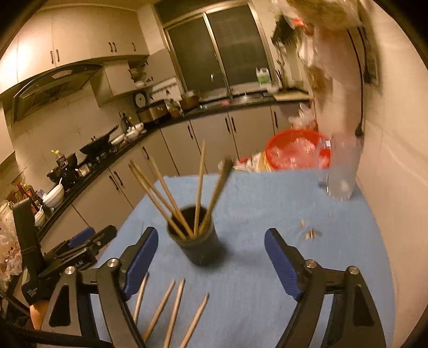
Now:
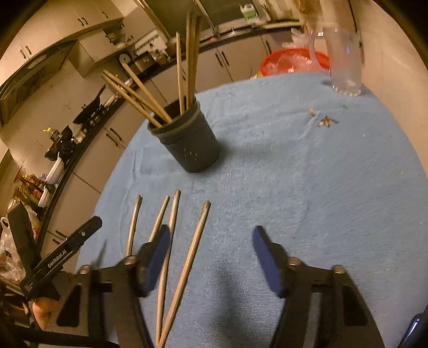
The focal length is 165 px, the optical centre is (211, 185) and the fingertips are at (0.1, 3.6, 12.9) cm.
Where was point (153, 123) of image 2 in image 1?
[172, 226]
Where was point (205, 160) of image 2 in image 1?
[208, 259]
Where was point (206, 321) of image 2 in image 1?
out of view
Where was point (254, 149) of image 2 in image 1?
[248, 257]
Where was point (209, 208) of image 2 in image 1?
[207, 299]
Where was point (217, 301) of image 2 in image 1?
out of view
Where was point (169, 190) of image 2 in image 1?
[175, 274]
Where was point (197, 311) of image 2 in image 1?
out of view
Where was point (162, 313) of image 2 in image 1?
out of view
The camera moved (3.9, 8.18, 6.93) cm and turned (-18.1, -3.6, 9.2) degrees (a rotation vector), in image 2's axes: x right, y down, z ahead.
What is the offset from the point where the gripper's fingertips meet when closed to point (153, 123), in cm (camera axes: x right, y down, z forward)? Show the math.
Same point in image 1: (172, 226)
Lens distortion: too large to triangulate
Depth ≈ 22.3 cm
Right of the camera ≈ -8.6 cm
Down from the camera ≈ -9.2 cm
Offset = (right, down, depth) - fingertips = (-8.6, -9.2, 22.3) - (0.1, 3.6, 12.9) = (-8.7, -12.8, 9.4) cm
Is that point where the fingertips would close? no
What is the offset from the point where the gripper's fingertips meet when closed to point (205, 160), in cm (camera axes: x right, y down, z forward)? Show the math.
Same point in image 1: (208, 259)
Lens distortion: too large to triangulate
Depth ≈ 24.9 cm
Right of the camera = (x - centre x) * depth / focal length = (205 - 211) * 24.9 / 165 = -0.9 cm
Down from the camera = (y - centre y) * depth / focal length = (160 - 185) * 24.9 / 165 = -3.8 cm
Offset = (right, down, depth) - fingertips = (-0.9, -3.8, 24.9) - (0.1, 3.6, 12.9) = (-1.0, -7.4, 12.0) cm
Is that point where the fingertips would close? no
